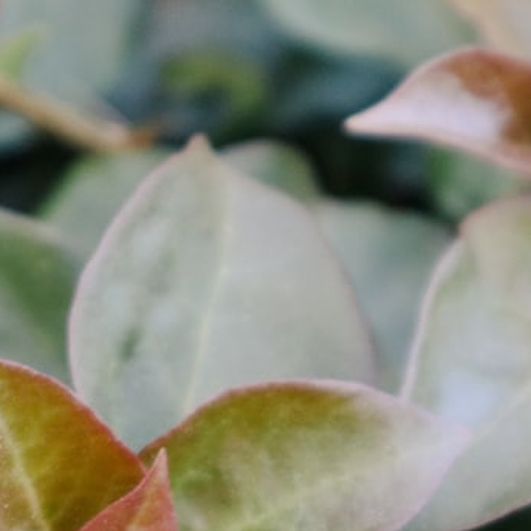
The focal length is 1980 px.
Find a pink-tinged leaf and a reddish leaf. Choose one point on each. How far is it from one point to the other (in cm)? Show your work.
Pink-tinged leaf: at (296, 480), depth ≈ 20.6 cm
Reddish leaf: at (41, 465), depth ≈ 20.4 cm
Difference in the image plane ≈ 2.6 cm
Depth difference = 20.6 − 20.4 = 0.2 cm
Total distance = √(difference in the image plane² + depth difference²) = √(2.6² + 0.2²) = 2.6 cm
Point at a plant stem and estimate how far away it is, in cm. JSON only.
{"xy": [28, 102], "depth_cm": 28.2}
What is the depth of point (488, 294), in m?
0.23
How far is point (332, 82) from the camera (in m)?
0.31
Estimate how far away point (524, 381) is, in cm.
22.9
